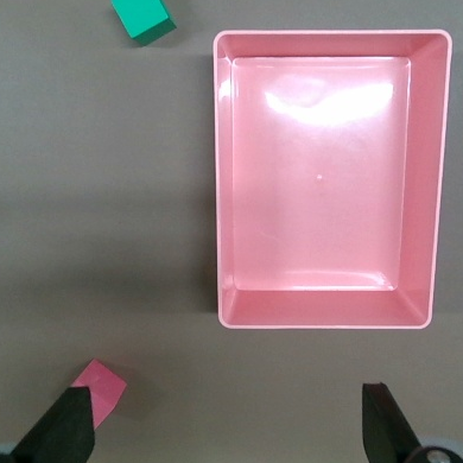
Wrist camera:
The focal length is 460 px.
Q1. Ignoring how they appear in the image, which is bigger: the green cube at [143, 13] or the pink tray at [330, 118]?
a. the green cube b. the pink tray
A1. b.

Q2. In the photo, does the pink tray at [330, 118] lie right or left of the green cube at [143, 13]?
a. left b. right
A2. b.

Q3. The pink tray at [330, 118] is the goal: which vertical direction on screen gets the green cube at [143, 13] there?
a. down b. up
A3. a.

